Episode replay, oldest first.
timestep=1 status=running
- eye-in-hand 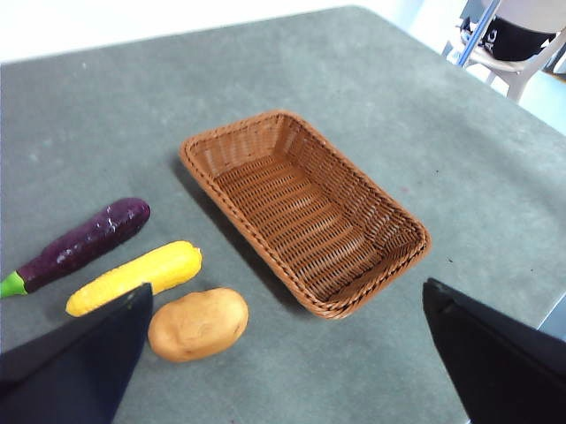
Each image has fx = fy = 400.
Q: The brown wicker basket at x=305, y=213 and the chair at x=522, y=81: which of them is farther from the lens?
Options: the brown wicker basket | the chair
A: the chair
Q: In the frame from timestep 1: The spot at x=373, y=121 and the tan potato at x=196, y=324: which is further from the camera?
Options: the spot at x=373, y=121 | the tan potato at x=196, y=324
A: the spot at x=373, y=121
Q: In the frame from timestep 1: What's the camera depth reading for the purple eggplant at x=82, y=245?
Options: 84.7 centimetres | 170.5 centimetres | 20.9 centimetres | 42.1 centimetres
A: 42.1 centimetres
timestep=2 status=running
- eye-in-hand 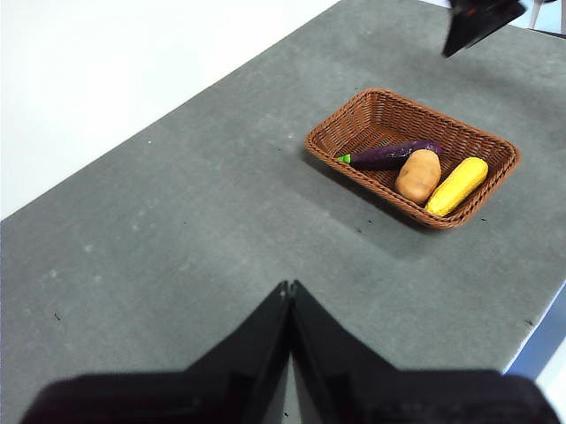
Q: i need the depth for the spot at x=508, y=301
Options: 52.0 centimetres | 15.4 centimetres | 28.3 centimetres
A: 52.0 centimetres
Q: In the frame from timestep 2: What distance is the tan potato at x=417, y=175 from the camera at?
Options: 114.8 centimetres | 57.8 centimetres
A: 57.8 centimetres
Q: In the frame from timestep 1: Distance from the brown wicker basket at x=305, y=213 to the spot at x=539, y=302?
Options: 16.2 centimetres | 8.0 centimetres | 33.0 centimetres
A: 33.0 centimetres
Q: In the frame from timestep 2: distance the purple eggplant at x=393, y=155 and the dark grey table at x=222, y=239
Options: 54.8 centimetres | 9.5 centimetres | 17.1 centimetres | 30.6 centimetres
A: 30.6 centimetres
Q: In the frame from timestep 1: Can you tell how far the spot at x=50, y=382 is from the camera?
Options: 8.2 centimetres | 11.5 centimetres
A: 8.2 centimetres
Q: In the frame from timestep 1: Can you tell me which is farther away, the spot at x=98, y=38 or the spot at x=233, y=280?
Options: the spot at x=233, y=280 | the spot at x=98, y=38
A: the spot at x=98, y=38
